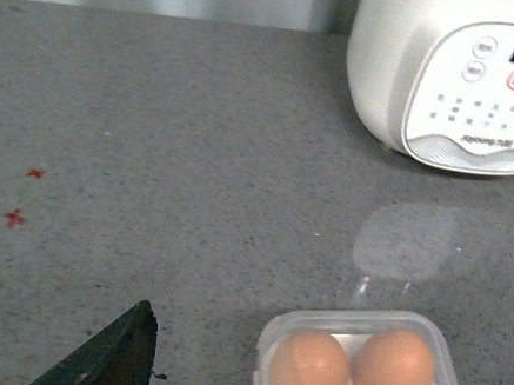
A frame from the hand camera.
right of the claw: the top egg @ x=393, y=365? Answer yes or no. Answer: Yes.
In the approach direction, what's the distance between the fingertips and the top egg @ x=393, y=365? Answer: ~9.2 centimetres.
